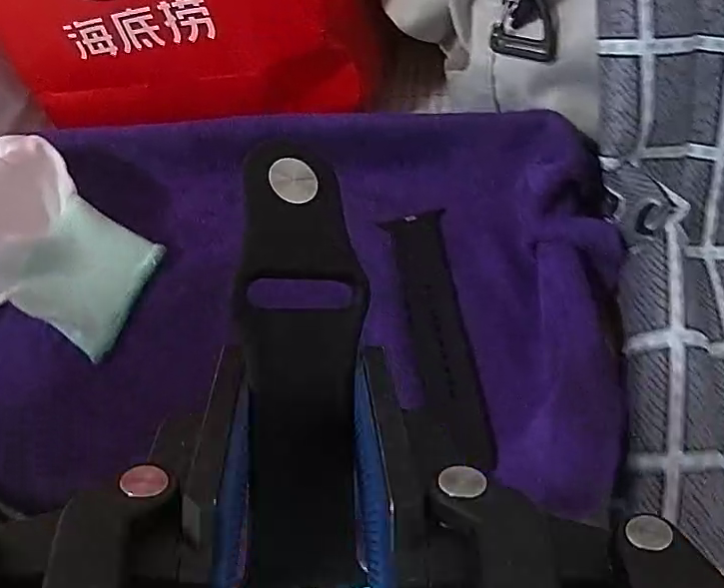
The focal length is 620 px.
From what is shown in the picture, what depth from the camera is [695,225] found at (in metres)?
0.224

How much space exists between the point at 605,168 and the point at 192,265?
204mm

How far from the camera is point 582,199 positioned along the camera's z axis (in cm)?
24.3

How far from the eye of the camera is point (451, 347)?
25.5 cm

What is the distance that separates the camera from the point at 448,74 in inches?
13.29

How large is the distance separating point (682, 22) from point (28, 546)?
23.2 cm

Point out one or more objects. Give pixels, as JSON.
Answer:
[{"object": "black rubber watch strap", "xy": [299, 307]}]

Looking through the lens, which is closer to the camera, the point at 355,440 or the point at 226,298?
the point at 355,440

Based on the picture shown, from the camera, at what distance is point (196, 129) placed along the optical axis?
32.1 centimetres

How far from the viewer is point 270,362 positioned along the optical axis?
108 millimetres

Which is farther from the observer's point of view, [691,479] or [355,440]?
[691,479]

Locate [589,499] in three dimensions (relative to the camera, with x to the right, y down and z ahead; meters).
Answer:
(0.075, 0.069, 0.184)

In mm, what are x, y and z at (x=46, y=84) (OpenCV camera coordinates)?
(-203, -131, 341)

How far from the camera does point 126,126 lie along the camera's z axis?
1.090ft

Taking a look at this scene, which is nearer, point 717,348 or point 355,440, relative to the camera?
point 355,440

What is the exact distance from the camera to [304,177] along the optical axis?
0.404ft

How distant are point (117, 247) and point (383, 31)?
0.648ft

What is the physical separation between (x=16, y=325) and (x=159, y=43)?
0.586 feet
